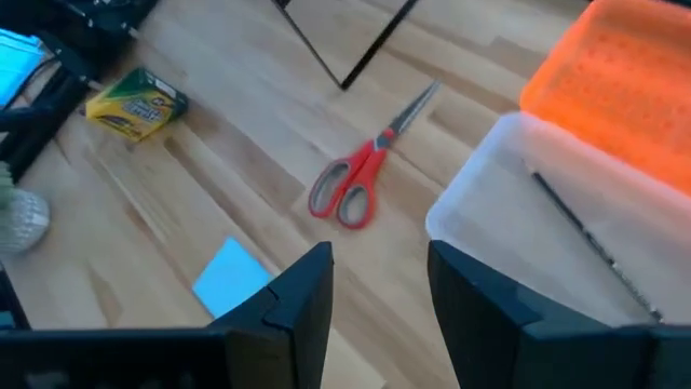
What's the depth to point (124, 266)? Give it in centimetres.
45.7 cm

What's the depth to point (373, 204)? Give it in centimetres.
36.4 cm

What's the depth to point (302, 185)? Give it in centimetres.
39.8 cm

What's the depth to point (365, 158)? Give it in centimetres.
37.3 cm

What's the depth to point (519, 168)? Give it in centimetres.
32.5 cm

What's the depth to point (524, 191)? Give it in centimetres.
31.9 cm

